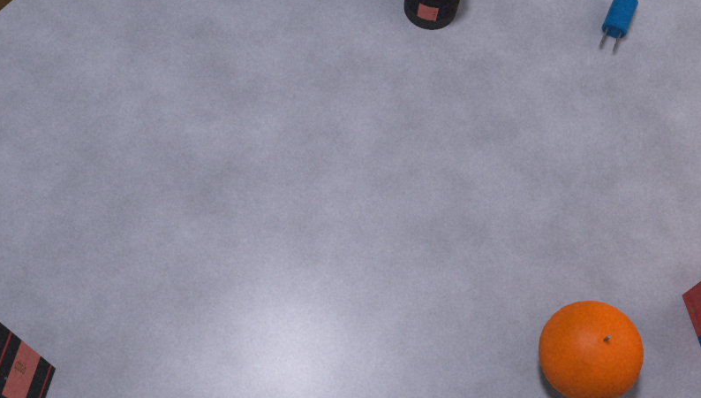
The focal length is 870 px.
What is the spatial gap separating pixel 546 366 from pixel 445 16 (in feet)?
1.08

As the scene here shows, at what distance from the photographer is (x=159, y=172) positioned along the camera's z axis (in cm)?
73.8

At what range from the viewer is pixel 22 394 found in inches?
24.04

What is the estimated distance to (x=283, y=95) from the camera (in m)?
0.77

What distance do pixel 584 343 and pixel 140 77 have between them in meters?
0.44

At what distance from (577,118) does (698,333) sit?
0.695 feet

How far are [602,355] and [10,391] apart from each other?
0.41 meters

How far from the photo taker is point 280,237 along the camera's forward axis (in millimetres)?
720

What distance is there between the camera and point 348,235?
723 mm

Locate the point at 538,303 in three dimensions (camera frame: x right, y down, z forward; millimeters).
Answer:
(153, 85, 708)

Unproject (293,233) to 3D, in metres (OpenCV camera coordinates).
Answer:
(-0.047, 0.029, 0.722)

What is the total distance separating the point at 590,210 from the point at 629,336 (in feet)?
0.47

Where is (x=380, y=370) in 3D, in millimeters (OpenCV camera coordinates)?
(24, 133, 680)

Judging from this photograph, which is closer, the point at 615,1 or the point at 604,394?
the point at 604,394

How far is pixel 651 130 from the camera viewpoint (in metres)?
0.78

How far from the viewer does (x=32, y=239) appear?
2.328ft

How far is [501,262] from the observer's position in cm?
72.0

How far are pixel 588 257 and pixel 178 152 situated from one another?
357mm

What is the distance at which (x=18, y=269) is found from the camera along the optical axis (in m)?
0.70
